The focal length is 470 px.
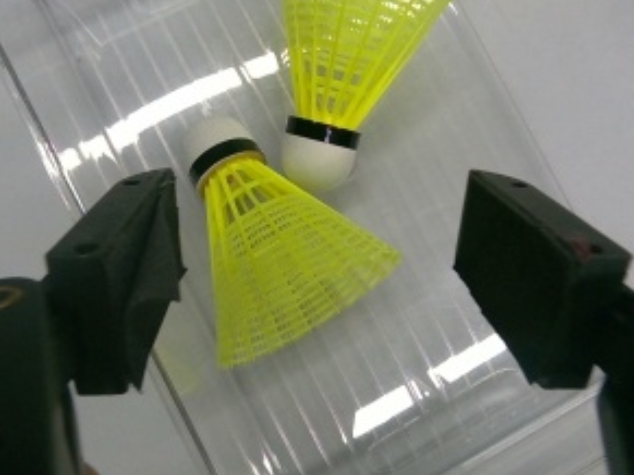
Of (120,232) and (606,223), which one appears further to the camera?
(606,223)

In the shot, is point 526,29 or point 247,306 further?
point 526,29

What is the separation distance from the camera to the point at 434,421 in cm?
18.7

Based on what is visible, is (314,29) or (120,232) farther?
(314,29)

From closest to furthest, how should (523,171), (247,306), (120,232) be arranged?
(120,232), (247,306), (523,171)

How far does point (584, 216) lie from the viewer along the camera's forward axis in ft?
0.65

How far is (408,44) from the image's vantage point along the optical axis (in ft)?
0.51

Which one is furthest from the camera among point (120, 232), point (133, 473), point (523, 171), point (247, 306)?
point (523, 171)

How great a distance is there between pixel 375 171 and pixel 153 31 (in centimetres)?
10.5

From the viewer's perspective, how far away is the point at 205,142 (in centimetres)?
15.4

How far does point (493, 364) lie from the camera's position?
7.51 inches

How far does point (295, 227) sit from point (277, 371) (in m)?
0.07

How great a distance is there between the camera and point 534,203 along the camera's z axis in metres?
0.09

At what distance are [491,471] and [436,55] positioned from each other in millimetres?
168

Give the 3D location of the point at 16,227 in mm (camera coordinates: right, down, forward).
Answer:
(-115, -4, 176)

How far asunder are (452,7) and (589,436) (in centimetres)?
18.4

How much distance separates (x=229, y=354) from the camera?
0.14 m

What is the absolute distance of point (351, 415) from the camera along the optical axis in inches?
7.22

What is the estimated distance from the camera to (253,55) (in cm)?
18.9

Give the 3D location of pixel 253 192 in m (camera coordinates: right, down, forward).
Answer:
(-0.020, -0.014, 0.147)

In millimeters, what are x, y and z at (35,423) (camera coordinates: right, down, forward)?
(-31, 20, 50)

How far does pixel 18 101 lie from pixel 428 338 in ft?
0.61

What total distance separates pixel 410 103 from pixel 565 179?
0.235 feet
